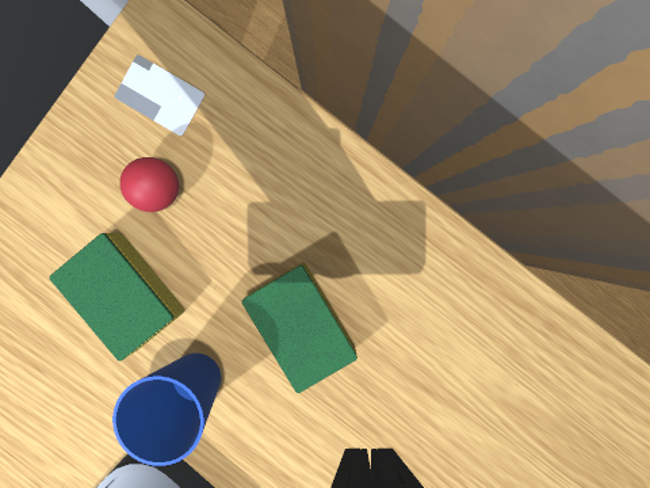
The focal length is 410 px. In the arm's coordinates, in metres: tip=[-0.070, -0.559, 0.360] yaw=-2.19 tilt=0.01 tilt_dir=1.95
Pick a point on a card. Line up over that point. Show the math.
Card: pixel (159, 95)
Going straight down, the gripper lands at: (340, 284)
Offset right in the image ≈ -0.196 m
Offset up in the image ≈ 0.211 m
Image right, in the arm's axes = (cos(yaw), sin(yaw)) = (cos(-2.19), sin(-2.19)) = (-0.580, -0.814)
Image up, in the arm's axes = (-sin(yaw), cos(yaw)) = (0.814, -0.580)
Move = offset right * image right + offset up * image up = -0.196 * (-0.580, -0.814) + 0.211 * (0.814, -0.580) = (0.285, 0.037) m
New position = tip + move = (-0.070, -0.559) + (0.285, 0.037) = (0.215, -0.522) m
Length of the move = sqrt(0.285^2 + 0.037^2) = 0.287 m
Lined up to begin with (within 0.02 m)? 0.287 >= 0.02, so no
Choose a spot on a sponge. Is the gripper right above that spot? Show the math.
Sponge: pixel (299, 327)
Going straight down, the gripper lands at: (340, 284)
Offset right in the image ≈ -0.043 m
Offset up in the image ≈ -0.038 m
Image right, in the arm's axes = (cos(yaw), sin(yaw)) = (cos(-2.19), sin(-2.19)) = (-0.580, -0.814)
Image up, in the arm's axes = (-sin(yaw), cos(yaw)) = (0.814, -0.580)
Move = offset right * image right + offset up * image up = -0.043 * (-0.580, -0.814) + (-0.038) * (0.814, -0.580) = (-0.006, 0.057) m
New position = tip + move = (-0.070, -0.559) + (-0.006, 0.057) = (-0.076, -0.502) m
Length of the move = sqrt((-0.006)^2 + 0.057^2) = 0.057 m
Lined up (within 0.02 m)? 0.057 >= 0.02, so no
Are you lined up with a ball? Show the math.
Ball: pixel (149, 185)
Going straight down, the gripper lands at: (340, 284)
Offset right in the image ≈ -0.186 m
Offset up in the image ≈ 0.108 m
Image right, in the arm's axes = (cos(yaw), sin(yaw)) = (cos(-2.19), sin(-2.19)) = (-0.580, -0.814)
Image up, in the arm's axes = (-sin(yaw), cos(yaw)) = (0.814, -0.580)
Move = offset right * image right + offset up * image up = -0.186 * (-0.580, -0.814) + 0.108 * (0.814, -0.580) = (0.196, 0.089) m
New position = tip + move = (-0.070, -0.559) + (0.196, 0.089) = (0.126, -0.470) m
Length of the move = sqrt(0.196^2 + 0.089^2) = 0.215 m
Lined up (within 0.02 m)? 0.215 >= 0.02, so no
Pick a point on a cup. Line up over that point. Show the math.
Cup: pixel (167, 410)
Going straight down, the gripper lands at: (340, 284)
Offset right in the image ≈ -0.184 m
Offset up in the image ≈ -0.125 m
Image right, in the arm's axes = (cos(yaw), sin(yaw)) = (cos(-2.19), sin(-2.19)) = (-0.580, -0.814)
Image up, in the arm's axes = (-sin(yaw), cos(yaw)) = (0.814, -0.580)
Move = offset right * image right + offset up * image up = -0.184 * (-0.580, -0.814) + (-0.125) * (0.814, -0.580) = (0.005, 0.222) m
New position = tip + move = (-0.070, -0.559) + (0.005, 0.222) = (-0.065, -0.337) m
Length of the move = sqrt(0.005^2 + 0.222^2) = 0.222 m
Lined up to begin with (within 0.02 m)? 0.222 >= 0.02, so no
